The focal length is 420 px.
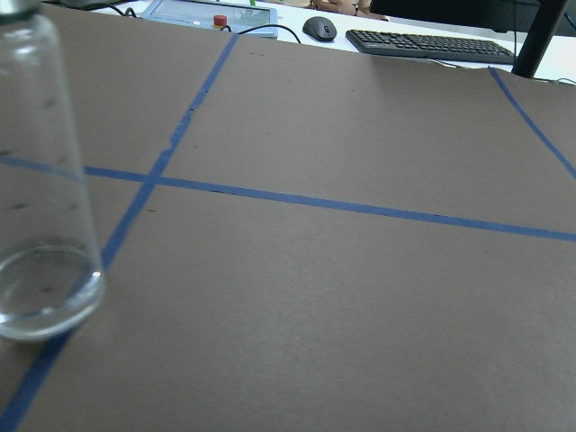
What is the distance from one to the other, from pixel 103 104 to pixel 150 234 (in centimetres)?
20.2

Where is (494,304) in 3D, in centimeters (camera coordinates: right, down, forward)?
(13.4, 5.9, 27.2)

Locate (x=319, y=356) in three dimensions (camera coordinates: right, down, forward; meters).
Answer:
(0.017, 0.077, 0.224)

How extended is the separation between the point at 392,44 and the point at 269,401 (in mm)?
981

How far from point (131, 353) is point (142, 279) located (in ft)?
0.17

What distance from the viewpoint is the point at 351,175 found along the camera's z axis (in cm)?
37.1

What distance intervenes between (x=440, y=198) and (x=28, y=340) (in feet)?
1.03

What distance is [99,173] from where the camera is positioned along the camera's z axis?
325 millimetres

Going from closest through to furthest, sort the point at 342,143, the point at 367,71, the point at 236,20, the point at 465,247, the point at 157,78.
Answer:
the point at 465,247
the point at 342,143
the point at 157,78
the point at 367,71
the point at 236,20

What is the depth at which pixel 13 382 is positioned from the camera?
191 millimetres

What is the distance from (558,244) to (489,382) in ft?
0.55

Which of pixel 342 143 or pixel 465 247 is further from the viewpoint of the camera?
pixel 342 143

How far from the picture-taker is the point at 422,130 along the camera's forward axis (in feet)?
1.52

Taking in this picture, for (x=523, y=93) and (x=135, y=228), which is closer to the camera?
(x=135, y=228)

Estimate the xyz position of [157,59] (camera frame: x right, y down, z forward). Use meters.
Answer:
(-0.165, -0.193, 0.519)

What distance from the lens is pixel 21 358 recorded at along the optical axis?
0.20 meters

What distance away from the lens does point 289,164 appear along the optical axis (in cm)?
37.1

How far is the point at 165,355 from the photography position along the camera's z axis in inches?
8.37

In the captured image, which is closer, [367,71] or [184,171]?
[184,171]

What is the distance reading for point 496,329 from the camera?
0.840 ft

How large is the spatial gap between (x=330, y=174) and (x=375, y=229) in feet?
0.25

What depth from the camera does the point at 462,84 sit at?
603 mm

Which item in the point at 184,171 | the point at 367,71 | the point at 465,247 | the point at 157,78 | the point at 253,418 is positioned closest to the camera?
the point at 253,418
